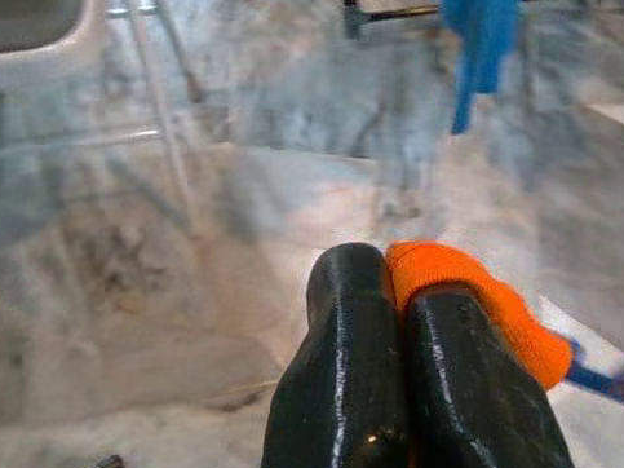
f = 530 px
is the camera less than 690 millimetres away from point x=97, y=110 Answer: no
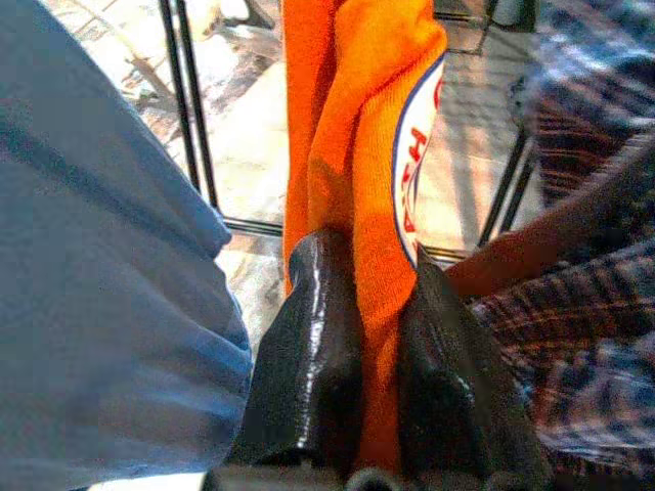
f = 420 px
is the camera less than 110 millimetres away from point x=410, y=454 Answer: yes
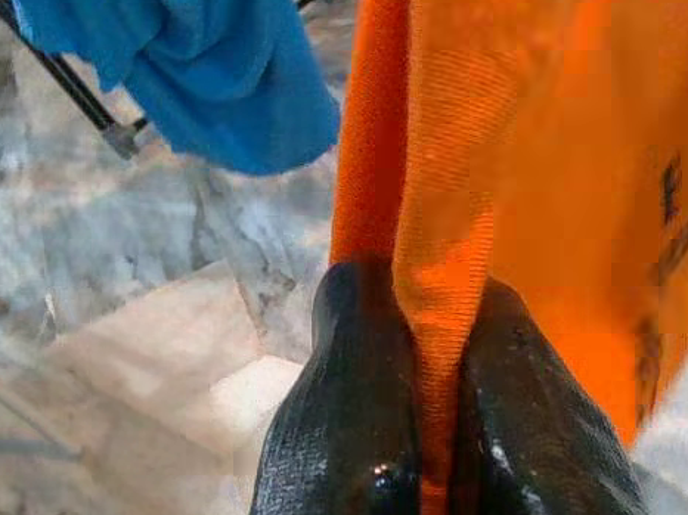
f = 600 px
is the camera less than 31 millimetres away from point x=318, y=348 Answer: no
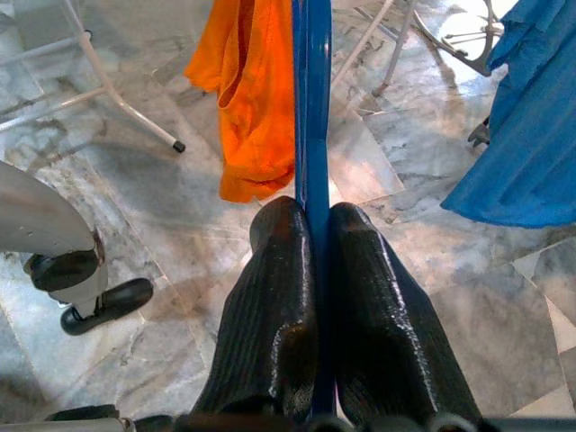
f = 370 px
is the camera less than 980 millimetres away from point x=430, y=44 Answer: no
